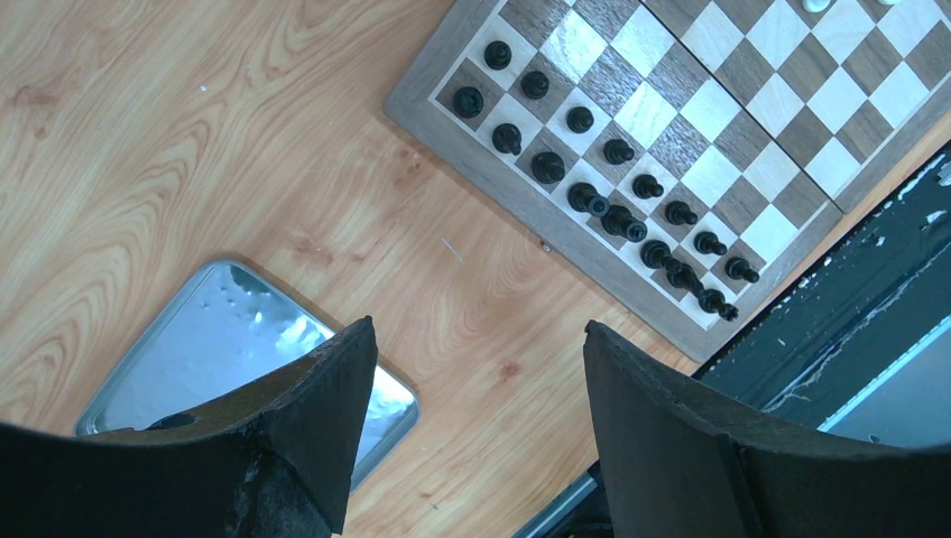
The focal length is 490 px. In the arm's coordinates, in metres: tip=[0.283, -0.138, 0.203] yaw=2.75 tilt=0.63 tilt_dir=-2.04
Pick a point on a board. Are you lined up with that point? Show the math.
Board: pixel (616, 62)
Going straight down, the gripper lands at: (462, 227)
Gap right in the image ≈ 0.091 m
Gap up in the image ≈ 0.106 m
Image right, in the arm's axes = (cos(yaw), sin(yaw)) = (cos(2.75), sin(2.75)) = (-0.924, 0.382)
Image up, in the arm's axes = (-sin(yaw), cos(yaw)) = (-0.382, -0.924)
Move = gap right * image right + gap up * image up = 0.091 * (-0.924, 0.382) + 0.106 * (-0.382, -0.924) = (-0.125, -0.063) m
New position = tip + move = (0.283, -0.138) + (-0.125, -0.063) = (0.158, -0.201) m
Distance to move = sqrt((-0.125)^2 + (-0.063)^2) = 0.140 m
Lined up (within 0.02 m)? 0.140 >= 0.02, so no
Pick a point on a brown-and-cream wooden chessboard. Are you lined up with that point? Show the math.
Brown-and-cream wooden chessboard: pixel (760, 101)
Going straight down, the gripper lands at: (462, 227)
Gap right in the image ≈ 0.187 m
Gap up in the image ≈ 0.086 m
Image right, in the arm's axes = (cos(yaw), sin(yaw)) = (cos(2.75), sin(2.75)) = (-0.924, 0.382)
Image up, in the arm's axes = (-sin(yaw), cos(yaw)) = (-0.382, -0.924)
Move = gap right * image right + gap up * image up = 0.187 * (-0.924, 0.382) + 0.086 * (-0.382, -0.924) = (-0.206, -0.008) m
New position = tip + move = (0.283, -0.138) + (-0.206, -0.008) = (0.077, -0.146) m
Distance to move = sqrt((-0.206)^2 + (-0.008)^2) = 0.206 m
Lined up (within 0.02 m)? 0.206 >= 0.02, so no
